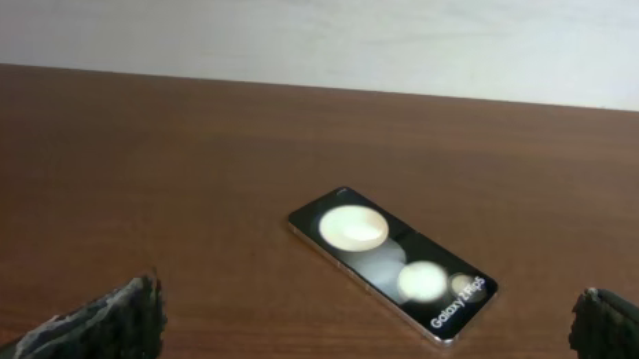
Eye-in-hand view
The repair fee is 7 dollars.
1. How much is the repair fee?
The repair fee is 7 dollars.
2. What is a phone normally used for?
It is used for calling, messaging and going online.
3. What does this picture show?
A phone-shaped device with glowing round shapes on its dark face lies on a brown wooden surface, with dark gripper tips at the lower edges.
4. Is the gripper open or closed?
Open
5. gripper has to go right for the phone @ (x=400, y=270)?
Yes.
